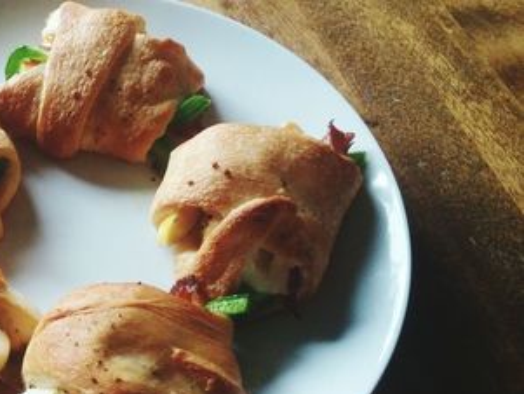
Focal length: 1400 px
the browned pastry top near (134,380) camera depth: 0.467 meters.
